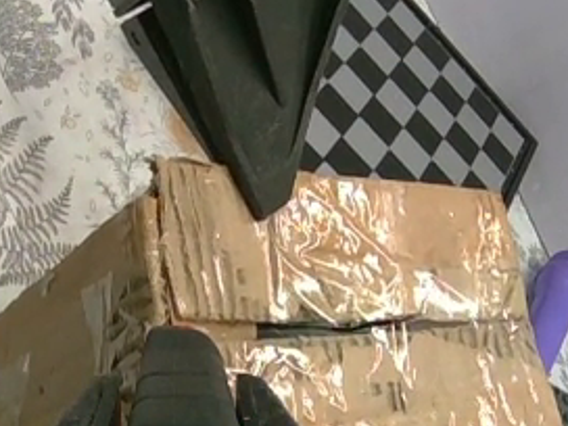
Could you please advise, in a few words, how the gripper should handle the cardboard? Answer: Grip it gently to avoid crushing.
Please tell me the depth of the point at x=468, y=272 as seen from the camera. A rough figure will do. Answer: Depth: 32 cm.
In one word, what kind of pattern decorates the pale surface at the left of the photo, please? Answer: Botanical
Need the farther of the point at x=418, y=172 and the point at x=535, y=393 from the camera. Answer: My answer is the point at x=418, y=172.
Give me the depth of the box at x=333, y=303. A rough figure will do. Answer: That's 27 cm.
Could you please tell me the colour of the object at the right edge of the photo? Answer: The object at the right edge is purple.
